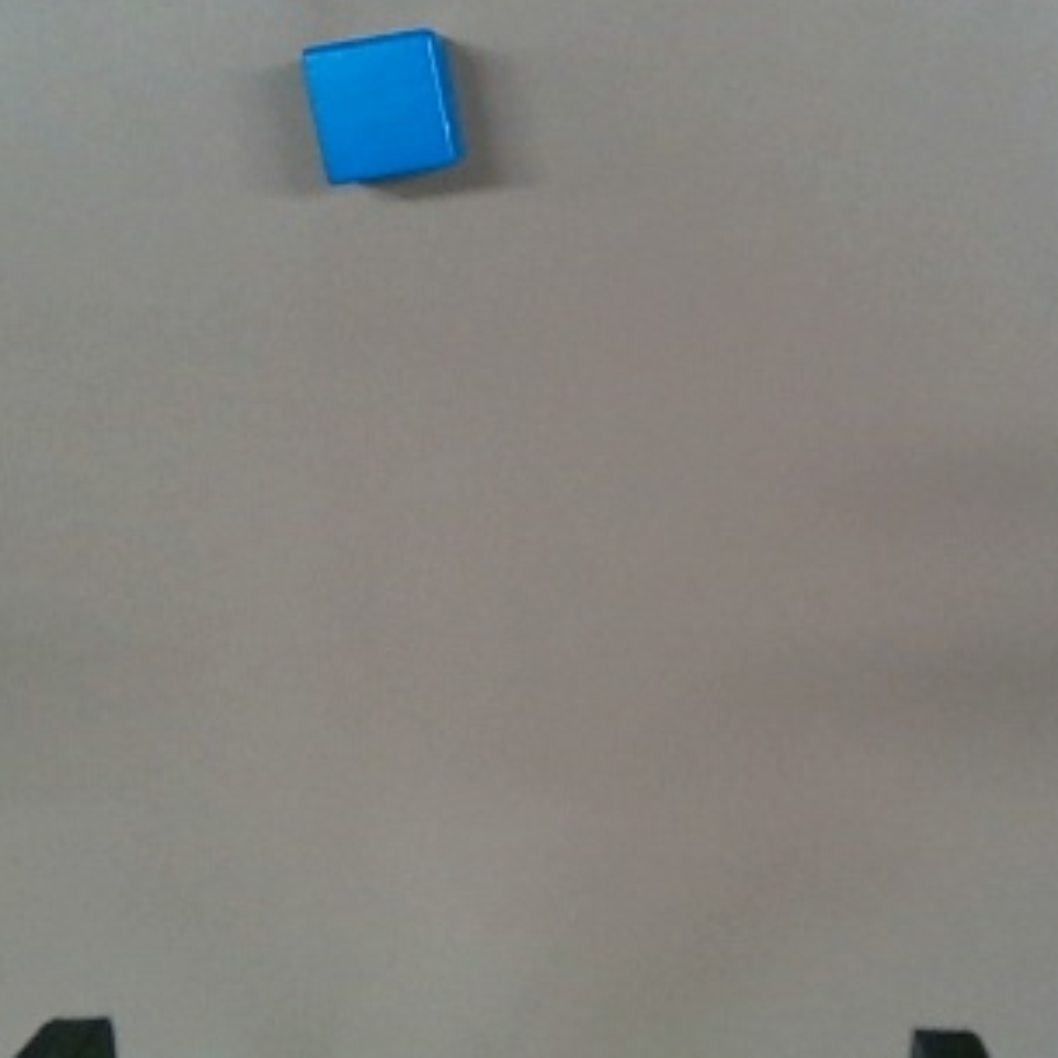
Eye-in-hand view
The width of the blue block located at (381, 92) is 2.0 in.
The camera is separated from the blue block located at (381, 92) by 19.6 in.
